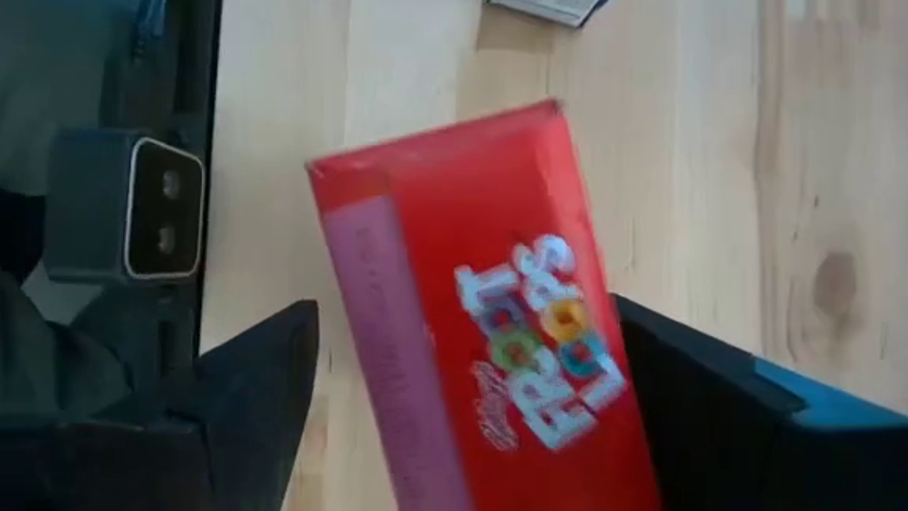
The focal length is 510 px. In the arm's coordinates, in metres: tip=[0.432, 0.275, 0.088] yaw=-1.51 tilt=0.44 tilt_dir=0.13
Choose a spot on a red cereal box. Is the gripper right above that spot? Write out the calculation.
Red cereal box: at (475, 314)
Where the gripper would land: (462, 314)
Offset right in the picture ≈ -0.001 m
Offset up in the picture ≈ 0.003 m
Picture right, in the arm's axes = (cos(yaw), sin(yaw)) = (cos(-1.51), sin(-1.51)) = (0.061, -0.998)
Picture up, in the arm's axes = (-sin(yaw), cos(yaw)) = (0.998, 0.061)
Move = offset right × picture right + offset up × picture up = -0.001 × (0.061, -0.998) + 0.003 × (0.998, 0.061) = (0.003, 0.001) m
Target = tip + move = (0.432, 0.275) + (0.003, 0.001) = (0.435, 0.276) m
Length of the move = √(0.003² + 0.001²) = 0.003 m
Lined up (within 0.02 m)? 0.003 < 0.02, so yes
